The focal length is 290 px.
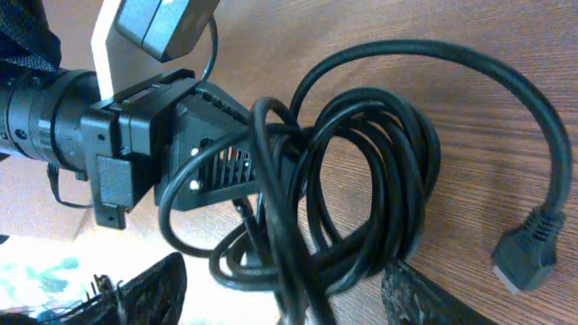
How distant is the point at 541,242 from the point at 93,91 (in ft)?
0.790

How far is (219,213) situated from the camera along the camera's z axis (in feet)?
1.163

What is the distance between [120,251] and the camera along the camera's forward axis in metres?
0.535

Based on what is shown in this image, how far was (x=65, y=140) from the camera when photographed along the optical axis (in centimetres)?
15.1

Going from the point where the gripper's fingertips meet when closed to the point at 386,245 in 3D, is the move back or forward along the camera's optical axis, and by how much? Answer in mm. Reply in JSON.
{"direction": "forward", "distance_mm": 21}

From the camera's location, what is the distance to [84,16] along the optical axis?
750mm

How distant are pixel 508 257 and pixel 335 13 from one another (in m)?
0.287

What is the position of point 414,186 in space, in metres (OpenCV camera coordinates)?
(0.051, 0.010, 0.117)

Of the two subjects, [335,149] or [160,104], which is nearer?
[160,104]

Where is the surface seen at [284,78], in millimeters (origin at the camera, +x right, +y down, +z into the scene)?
(-2, -100, 354)

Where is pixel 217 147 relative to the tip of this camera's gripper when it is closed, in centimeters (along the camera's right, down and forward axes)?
(-3.4, -4.2, 5.2)

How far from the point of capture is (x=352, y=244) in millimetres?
119

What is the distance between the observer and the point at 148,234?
1.548ft

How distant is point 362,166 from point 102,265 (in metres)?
0.578

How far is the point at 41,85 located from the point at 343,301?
22.6 cm

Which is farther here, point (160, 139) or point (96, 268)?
point (96, 268)

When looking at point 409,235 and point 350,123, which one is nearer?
point 409,235

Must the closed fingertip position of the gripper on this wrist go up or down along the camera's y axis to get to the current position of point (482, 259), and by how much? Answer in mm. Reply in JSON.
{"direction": "down", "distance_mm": 19}

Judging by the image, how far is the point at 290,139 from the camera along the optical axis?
0.151 meters

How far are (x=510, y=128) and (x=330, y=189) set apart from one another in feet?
0.424

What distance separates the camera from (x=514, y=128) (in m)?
0.170

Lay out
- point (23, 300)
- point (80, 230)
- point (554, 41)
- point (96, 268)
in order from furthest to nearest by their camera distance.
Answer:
point (23, 300)
point (80, 230)
point (96, 268)
point (554, 41)

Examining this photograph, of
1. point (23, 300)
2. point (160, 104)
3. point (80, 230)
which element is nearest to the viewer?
point (160, 104)

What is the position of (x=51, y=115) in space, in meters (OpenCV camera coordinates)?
(-0.119, -0.024, 0.147)

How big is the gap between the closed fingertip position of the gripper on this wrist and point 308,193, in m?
0.059

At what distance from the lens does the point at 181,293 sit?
0.091 meters

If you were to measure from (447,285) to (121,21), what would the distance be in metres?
0.212
